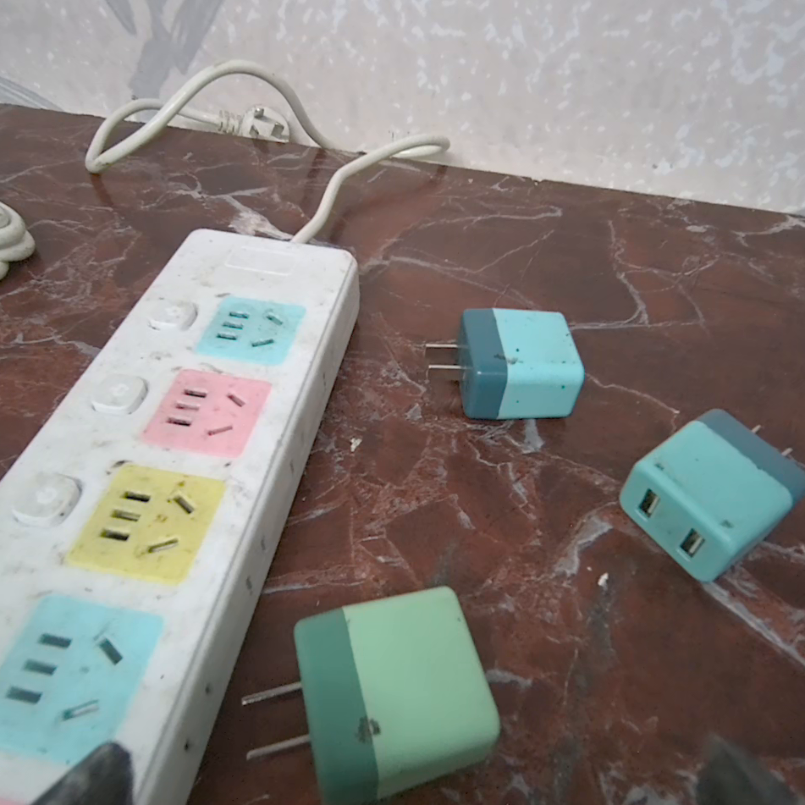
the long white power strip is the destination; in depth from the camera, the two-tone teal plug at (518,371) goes closer
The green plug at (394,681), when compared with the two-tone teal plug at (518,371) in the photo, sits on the left.
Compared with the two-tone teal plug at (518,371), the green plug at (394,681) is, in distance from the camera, closer.
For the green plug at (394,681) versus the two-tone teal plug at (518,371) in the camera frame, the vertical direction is down.
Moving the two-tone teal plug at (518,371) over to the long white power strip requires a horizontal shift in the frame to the left.
